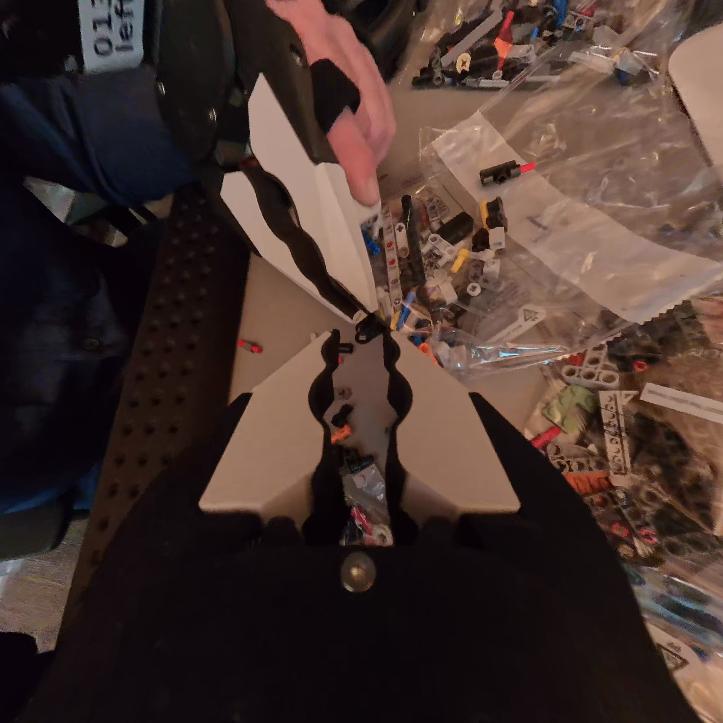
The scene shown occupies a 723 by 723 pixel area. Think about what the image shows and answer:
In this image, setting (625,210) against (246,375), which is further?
(246,375)

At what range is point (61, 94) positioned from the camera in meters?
0.270

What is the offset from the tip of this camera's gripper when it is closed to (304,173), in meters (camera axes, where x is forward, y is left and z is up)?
(-0.027, 0.024, 0.063)

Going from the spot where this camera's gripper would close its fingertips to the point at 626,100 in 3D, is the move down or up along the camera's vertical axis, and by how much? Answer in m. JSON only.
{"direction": "up", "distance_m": 0.162}

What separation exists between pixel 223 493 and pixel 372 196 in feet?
0.475

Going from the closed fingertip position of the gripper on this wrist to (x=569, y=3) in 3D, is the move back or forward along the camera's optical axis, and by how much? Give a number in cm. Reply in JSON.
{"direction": "forward", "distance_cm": 6.9}

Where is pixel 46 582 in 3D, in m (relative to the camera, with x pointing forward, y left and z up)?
(1.138, 1.183, -0.830)

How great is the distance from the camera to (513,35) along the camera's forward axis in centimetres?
23.6

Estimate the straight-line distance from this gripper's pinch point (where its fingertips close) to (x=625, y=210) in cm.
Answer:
17.3

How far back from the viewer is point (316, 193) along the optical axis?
0.412 feet

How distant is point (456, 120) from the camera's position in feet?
0.829

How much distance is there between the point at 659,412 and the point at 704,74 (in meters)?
0.233

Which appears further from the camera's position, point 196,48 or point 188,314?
point 188,314

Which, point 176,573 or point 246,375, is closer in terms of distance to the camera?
point 176,573

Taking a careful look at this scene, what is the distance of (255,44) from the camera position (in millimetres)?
115

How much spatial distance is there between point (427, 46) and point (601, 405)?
342 mm

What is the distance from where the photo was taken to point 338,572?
0.049 metres

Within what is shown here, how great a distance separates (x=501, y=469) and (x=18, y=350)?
37.3 cm

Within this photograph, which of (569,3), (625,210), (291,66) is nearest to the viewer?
(291,66)

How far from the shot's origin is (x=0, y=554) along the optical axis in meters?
0.372

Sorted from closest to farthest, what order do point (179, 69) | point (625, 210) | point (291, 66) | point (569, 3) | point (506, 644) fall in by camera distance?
1. point (506, 644)
2. point (291, 66)
3. point (179, 69)
4. point (625, 210)
5. point (569, 3)

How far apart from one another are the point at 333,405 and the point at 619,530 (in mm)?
156

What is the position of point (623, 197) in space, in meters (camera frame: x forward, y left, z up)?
(0.184, -0.159, 0.100)

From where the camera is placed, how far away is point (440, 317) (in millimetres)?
193

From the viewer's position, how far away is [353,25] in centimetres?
28.2

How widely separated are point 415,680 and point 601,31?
348 mm

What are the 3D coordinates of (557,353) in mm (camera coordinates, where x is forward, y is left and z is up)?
(147, -95, 4)
